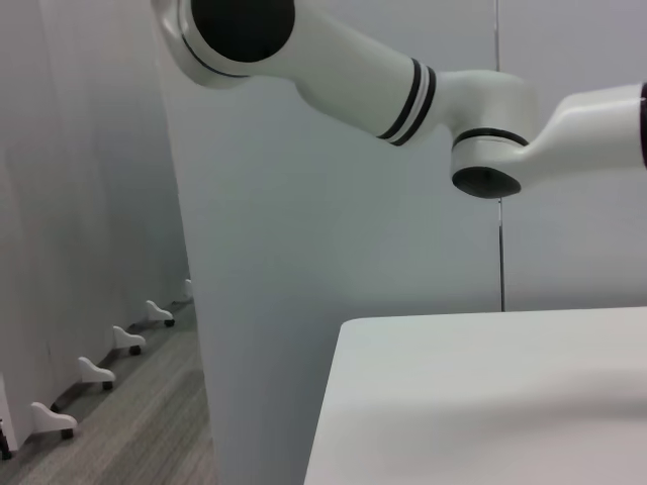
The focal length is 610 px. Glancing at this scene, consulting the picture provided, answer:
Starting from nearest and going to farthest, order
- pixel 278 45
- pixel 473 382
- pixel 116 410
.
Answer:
pixel 278 45 < pixel 473 382 < pixel 116 410

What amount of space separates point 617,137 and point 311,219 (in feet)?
1.48

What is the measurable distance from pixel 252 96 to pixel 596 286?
504 millimetres

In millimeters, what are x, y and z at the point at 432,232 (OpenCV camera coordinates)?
(133, -15, 800)

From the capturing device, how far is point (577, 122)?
0.43m

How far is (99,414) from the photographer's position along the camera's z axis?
6.926 feet

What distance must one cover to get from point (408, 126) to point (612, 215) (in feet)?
1.41

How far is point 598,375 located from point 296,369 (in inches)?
16.14

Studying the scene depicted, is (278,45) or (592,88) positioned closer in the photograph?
(278,45)

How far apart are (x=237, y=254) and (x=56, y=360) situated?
1.69 m

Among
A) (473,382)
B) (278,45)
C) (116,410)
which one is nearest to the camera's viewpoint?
(278,45)

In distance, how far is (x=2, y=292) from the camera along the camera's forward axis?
6.302 ft

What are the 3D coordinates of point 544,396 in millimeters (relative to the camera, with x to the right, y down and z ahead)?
(197, 141, 569)

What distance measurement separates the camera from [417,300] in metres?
0.82

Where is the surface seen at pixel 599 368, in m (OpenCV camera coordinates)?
(0.270, 0.125, 0.619)

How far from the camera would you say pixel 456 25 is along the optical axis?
2.383ft

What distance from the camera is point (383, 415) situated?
545 millimetres

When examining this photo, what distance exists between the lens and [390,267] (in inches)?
32.17

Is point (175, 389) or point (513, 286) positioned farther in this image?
point (175, 389)

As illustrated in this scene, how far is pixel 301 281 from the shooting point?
834mm

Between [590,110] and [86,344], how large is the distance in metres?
2.42

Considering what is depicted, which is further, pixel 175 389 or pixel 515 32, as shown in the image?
pixel 175 389

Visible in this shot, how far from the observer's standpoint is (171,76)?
2.560 feet
